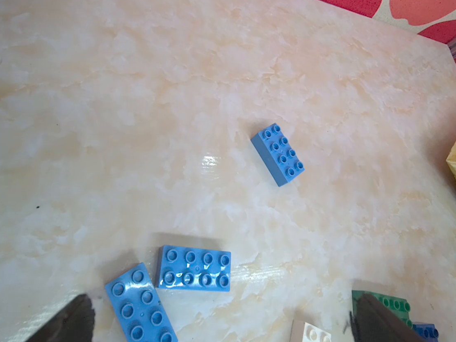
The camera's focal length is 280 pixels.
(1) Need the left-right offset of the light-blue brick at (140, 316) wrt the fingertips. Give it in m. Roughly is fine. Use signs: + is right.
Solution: -0.07
